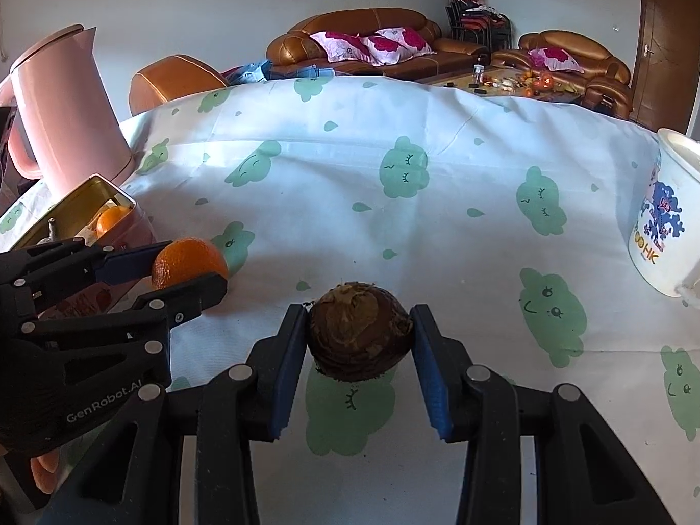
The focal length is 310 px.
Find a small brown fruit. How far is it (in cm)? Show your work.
Location: (359, 332)
Opposite edges: (327, 292), (384, 372)
Size in the image = √((384 − 327)² + (372 − 292)²) = 98 px
Physical size ≈ 3.6 cm
Distance = focal length × physical size / size in the image = 310 × 3.6 / 98 = 11.4 cm
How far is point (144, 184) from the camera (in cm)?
29.7
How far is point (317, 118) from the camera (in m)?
0.300
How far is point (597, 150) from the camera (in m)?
0.216
